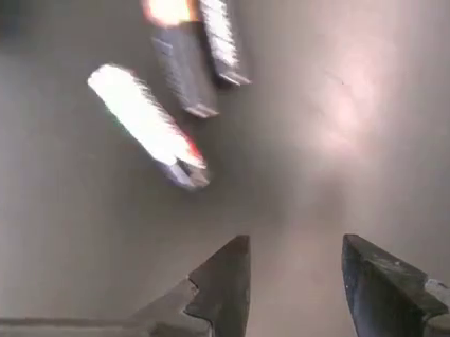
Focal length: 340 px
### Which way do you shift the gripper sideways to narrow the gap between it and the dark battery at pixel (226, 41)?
left

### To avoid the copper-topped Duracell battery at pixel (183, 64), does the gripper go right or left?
right

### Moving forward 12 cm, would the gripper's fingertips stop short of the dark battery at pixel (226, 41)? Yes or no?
no

